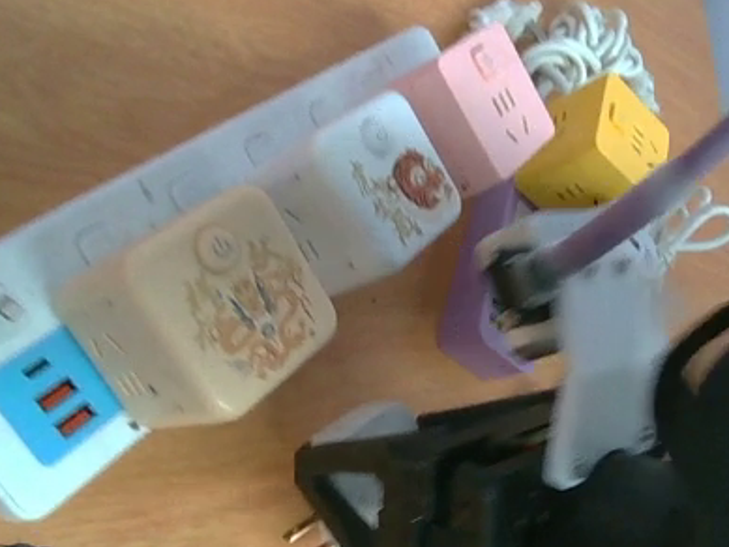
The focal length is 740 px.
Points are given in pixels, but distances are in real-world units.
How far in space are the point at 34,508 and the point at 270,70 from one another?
227 mm

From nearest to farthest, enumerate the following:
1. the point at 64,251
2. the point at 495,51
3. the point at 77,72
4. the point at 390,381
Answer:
the point at 64,251
the point at 77,72
the point at 495,51
the point at 390,381

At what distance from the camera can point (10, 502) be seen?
0.714ft

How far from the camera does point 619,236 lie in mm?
183

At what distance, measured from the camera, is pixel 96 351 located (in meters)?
0.23

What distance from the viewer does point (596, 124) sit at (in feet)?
1.25

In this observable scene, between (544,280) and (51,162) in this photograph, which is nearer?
(544,280)

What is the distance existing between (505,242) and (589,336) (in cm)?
3.5

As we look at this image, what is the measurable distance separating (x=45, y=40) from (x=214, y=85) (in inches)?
2.84

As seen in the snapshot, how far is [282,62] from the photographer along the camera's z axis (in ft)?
1.20

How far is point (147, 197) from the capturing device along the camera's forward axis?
0.883 ft

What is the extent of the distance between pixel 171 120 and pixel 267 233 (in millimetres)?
118

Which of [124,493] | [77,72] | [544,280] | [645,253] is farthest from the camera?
[77,72]

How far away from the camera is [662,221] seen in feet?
1.83

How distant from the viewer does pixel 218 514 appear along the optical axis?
28.8 cm

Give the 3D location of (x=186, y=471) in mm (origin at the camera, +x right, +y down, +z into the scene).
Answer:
(-70, 77, 284)

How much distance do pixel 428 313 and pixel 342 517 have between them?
16.6cm

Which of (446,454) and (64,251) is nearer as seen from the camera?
(446,454)

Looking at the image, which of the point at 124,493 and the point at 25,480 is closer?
the point at 25,480

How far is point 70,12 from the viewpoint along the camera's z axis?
301 mm

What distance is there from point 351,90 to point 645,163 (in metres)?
0.17

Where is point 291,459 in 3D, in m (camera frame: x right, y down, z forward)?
(-0.032, 0.081, 0.316)

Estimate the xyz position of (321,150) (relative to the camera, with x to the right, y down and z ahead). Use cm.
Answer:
(-1.4, -4.1, 25.3)
